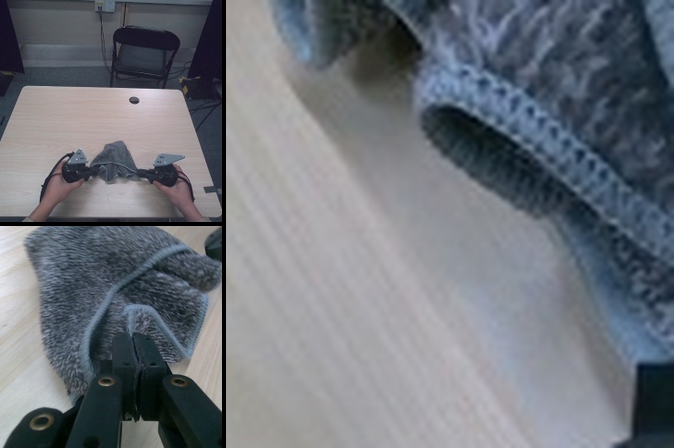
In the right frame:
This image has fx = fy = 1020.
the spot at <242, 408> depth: 15.5 cm.
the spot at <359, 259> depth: 16.4 cm.
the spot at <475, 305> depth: 15.1 cm.
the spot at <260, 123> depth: 19.0 cm.
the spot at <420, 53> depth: 18.7 cm.
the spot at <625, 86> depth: 11.8 cm.
